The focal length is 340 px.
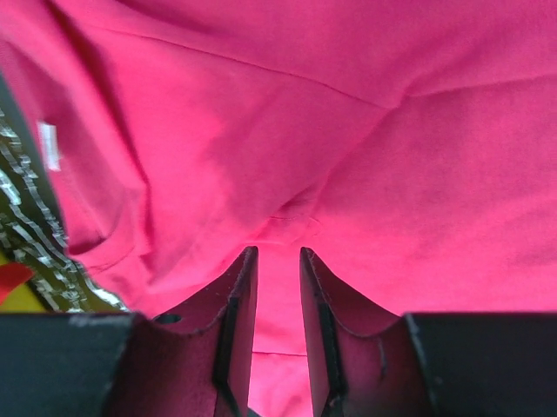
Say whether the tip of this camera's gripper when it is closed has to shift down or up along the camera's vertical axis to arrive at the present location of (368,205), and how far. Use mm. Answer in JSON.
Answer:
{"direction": "up", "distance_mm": 22}

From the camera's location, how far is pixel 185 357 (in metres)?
0.05

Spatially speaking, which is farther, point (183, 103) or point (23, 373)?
point (183, 103)

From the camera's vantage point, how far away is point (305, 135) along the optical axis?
0.468ft

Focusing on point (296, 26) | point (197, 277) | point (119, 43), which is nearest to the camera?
point (296, 26)

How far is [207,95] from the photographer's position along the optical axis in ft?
0.49

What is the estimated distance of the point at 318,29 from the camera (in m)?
0.12

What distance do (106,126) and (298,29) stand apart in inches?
4.33

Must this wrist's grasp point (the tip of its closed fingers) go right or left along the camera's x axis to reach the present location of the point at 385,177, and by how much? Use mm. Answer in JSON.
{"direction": "right", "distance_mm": 46}

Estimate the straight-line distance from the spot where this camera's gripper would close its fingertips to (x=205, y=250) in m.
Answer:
0.05

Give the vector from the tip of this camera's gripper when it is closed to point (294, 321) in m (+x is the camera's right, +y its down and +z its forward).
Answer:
(0.010, 0.049, 0.065)

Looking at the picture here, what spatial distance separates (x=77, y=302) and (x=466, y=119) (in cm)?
35.7

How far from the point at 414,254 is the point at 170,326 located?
12.4 cm

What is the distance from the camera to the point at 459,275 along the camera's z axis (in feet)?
0.51

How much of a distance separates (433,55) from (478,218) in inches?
2.70

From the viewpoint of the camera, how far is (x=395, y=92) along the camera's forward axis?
0.406ft

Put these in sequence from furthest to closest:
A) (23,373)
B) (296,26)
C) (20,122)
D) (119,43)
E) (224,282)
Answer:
(20,122) → (119,43) → (296,26) → (224,282) → (23,373)

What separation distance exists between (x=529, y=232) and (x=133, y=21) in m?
0.18

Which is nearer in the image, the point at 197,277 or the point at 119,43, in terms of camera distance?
the point at 119,43

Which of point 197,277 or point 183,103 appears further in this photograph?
point 197,277

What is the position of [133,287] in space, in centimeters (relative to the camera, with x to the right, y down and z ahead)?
(-11.3, 5.8, 25.7)

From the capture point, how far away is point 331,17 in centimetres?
11.7

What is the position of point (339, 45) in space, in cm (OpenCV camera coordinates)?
(2.0, -5.9, 11.9)

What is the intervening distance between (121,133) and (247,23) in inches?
3.60

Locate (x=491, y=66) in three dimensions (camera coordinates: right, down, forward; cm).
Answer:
(6.9, -4.8, 11.1)

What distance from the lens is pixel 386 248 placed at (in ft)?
0.54

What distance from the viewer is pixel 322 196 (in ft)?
0.53
